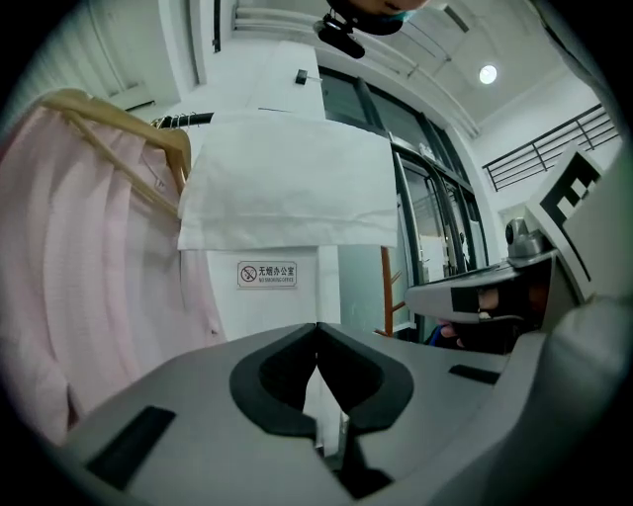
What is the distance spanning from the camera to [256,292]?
0.58 metres

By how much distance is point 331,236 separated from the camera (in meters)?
0.27

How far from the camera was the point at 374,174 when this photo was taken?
0.970 feet

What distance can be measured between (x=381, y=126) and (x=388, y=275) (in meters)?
2.02

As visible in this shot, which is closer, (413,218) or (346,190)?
(346,190)

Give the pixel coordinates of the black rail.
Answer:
(186, 120)

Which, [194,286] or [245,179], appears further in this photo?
[194,286]

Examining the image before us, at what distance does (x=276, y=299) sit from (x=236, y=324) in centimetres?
19.6

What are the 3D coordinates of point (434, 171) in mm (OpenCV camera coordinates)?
(391, -260, 379)

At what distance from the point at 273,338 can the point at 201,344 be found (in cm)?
33.1

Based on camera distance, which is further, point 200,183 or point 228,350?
point 200,183

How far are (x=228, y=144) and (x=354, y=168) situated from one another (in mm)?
251

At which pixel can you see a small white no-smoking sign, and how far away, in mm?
(268, 274), 607 mm

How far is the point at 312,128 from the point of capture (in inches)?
10.18

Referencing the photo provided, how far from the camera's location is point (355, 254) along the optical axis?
3.726 ft

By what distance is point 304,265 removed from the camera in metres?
0.65

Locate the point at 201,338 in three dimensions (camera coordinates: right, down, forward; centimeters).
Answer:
(-25.8, 20.0, 26.3)

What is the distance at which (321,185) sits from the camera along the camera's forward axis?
0.856 ft

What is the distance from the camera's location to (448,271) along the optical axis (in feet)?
4.73
